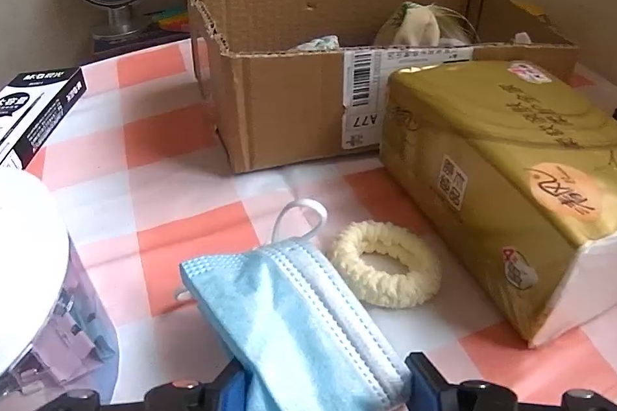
To place the cream scrunchie at pixel x=375, y=287 at the cardboard box at pixel x=22, y=115, which direction across the image would it travel, left or right?
(A) right (B) left
=> (B)
Moving the cream scrunchie at pixel x=375, y=287 toward the cardboard box at pixel x=22, y=115: up or down, as seen in the picture?
(A) up (B) down
=> (A)
width of the cream scrunchie at pixel x=375, y=287 more than 30 millimetres?
(A) Yes (B) No
=> (A)
